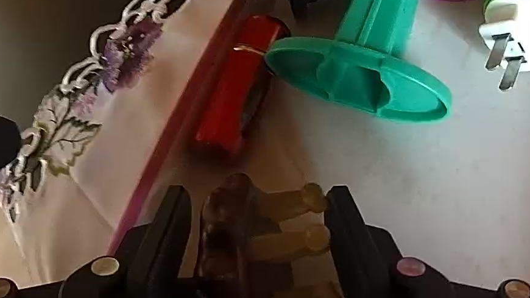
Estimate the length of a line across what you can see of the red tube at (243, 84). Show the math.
Real size ≈ 2.2 cm
Opposite edges: (217, 74), (263, 93)
Size in the image = √((263 - 217)² + (93 - 74)²) = 50 px
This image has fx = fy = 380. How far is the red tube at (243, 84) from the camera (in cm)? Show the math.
Depth = focal length · real size / size in the image = 380 · 2.2 / 50 = 16.7 cm
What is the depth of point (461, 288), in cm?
7.1
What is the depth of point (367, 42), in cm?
13.3
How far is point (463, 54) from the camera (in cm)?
15.5
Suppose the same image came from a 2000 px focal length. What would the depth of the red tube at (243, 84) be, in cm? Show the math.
Depth = focal length · real size / size in the image = 2000 · 2.2 / 50 = 88.0 cm
